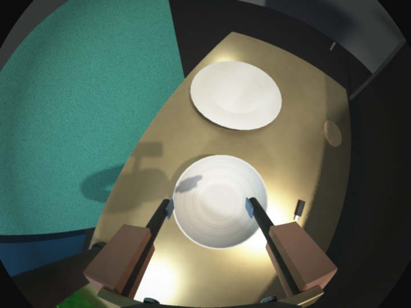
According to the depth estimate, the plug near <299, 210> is 267 mm from the camera.
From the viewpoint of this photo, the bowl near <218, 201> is 287 mm away.
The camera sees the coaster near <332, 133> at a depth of 322 mm.
